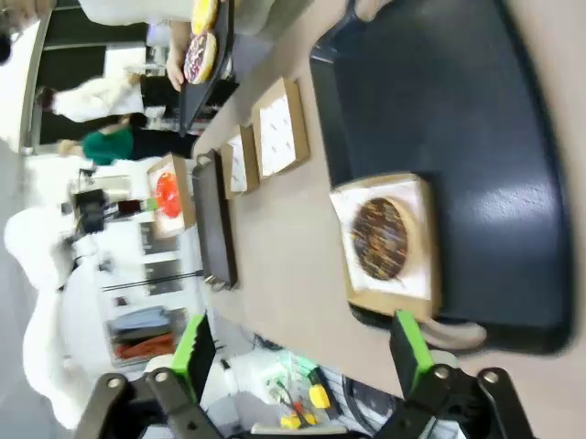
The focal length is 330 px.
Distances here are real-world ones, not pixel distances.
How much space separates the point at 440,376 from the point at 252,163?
2.067 ft

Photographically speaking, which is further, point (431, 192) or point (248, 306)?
point (248, 306)

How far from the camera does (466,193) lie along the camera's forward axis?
284 millimetres

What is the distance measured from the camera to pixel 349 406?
2.329 ft

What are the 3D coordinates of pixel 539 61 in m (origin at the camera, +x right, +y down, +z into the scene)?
(0.205, -0.139, 0.197)

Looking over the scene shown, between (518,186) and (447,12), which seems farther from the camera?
(447,12)

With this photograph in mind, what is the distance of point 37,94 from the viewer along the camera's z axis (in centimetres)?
188.2

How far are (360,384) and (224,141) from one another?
68.3cm

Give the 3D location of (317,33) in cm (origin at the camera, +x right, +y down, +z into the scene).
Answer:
(3.6, -30.1, 45.3)

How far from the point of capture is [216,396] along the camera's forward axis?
897 mm

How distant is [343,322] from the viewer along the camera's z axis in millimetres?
484

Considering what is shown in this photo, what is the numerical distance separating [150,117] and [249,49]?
42.95 inches

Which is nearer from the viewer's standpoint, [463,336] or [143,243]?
[463,336]

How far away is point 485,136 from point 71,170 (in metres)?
4.798

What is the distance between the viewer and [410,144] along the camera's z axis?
333 mm

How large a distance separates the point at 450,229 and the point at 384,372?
8.99 inches

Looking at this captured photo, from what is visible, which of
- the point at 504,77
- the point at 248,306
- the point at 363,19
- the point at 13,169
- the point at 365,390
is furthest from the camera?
the point at 13,169

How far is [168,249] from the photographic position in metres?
4.288

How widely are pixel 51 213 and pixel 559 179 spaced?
790 millimetres

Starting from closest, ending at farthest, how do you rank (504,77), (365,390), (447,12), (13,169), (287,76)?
(504,77) < (447,12) < (287,76) < (365,390) < (13,169)

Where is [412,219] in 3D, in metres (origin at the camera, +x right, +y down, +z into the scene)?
(0.117, -0.009, 0.313)

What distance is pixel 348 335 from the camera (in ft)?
1.562

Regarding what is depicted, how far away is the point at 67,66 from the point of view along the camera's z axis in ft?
11.783
